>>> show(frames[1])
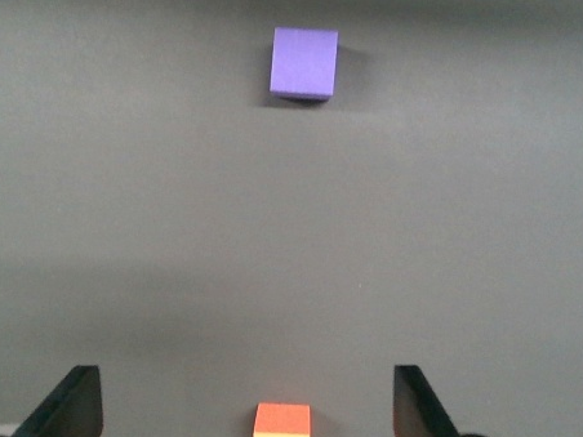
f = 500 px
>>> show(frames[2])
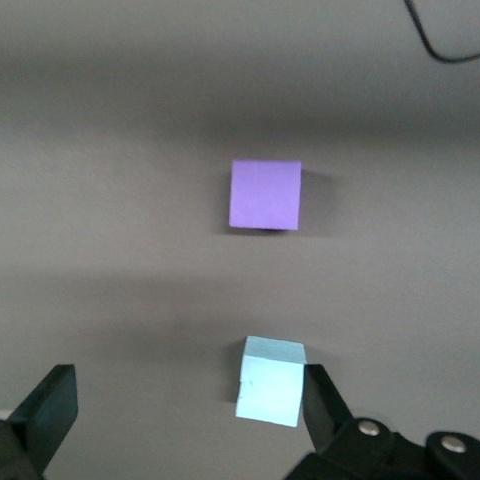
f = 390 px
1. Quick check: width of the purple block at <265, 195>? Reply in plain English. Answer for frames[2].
My estimate is 2.4 inches.
